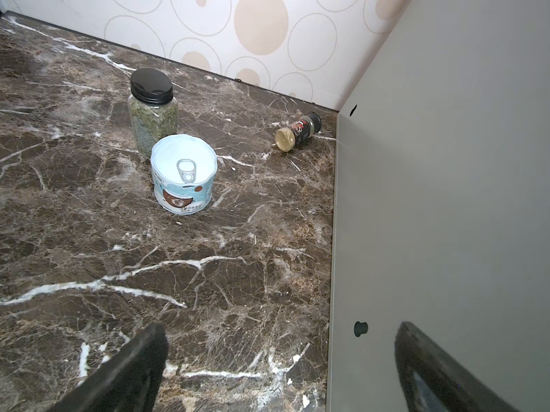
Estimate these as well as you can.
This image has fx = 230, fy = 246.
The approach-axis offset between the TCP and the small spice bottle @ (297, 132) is 37.2 cm.
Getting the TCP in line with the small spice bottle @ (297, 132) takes 3.8 cm right and 1.2 cm up.
